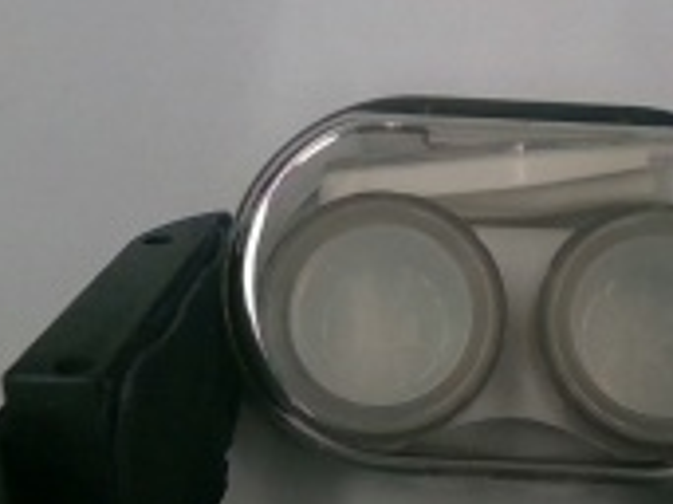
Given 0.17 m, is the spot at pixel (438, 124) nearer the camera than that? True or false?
True.

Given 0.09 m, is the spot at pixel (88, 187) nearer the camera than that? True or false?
False.

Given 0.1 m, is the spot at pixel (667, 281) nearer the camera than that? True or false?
True.

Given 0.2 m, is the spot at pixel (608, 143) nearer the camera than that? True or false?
True.

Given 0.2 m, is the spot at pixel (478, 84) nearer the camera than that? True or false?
True.

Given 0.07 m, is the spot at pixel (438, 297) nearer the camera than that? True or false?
False.

